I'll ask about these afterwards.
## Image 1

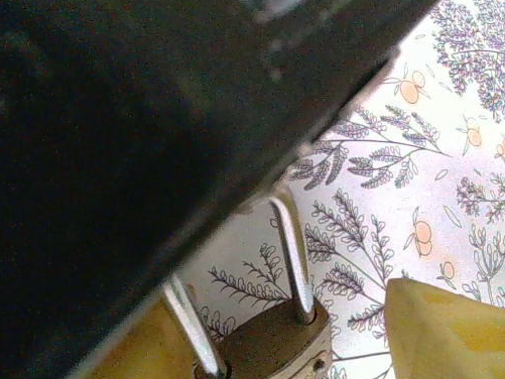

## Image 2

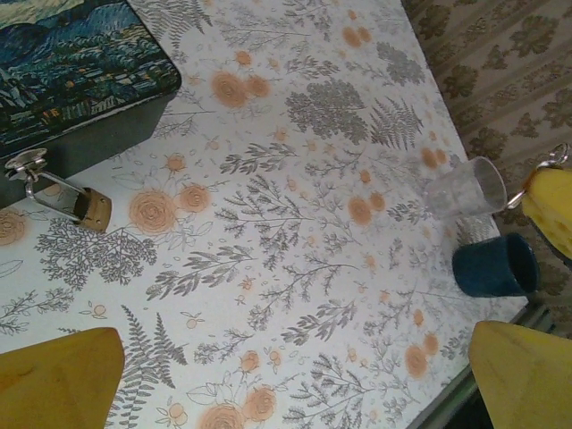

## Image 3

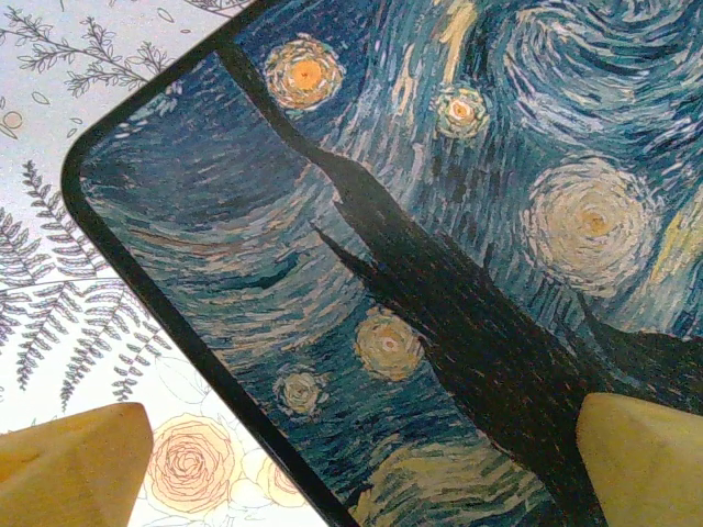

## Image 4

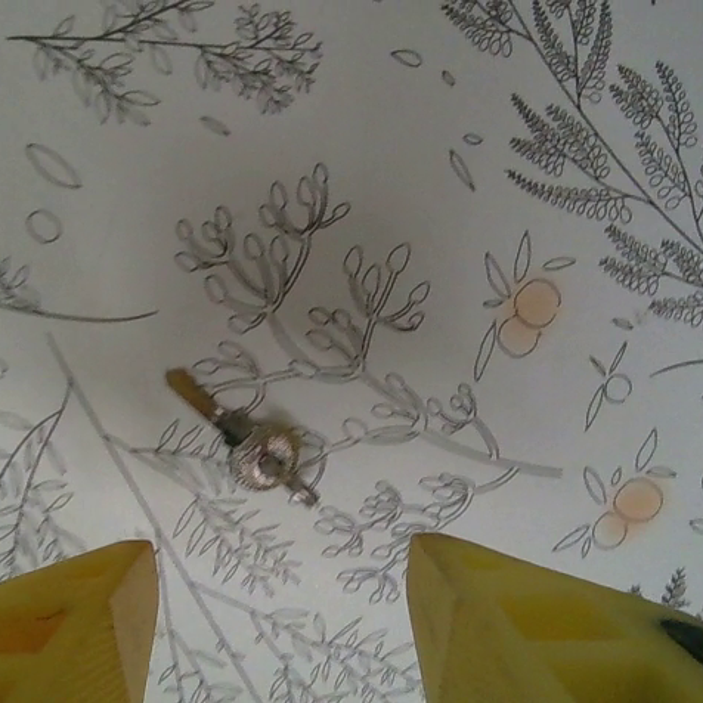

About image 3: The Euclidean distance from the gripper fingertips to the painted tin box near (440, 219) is 0.08 m.
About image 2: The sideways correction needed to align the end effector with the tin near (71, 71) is 0.14 m to the left.
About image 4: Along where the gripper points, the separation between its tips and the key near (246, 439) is 0.03 m.
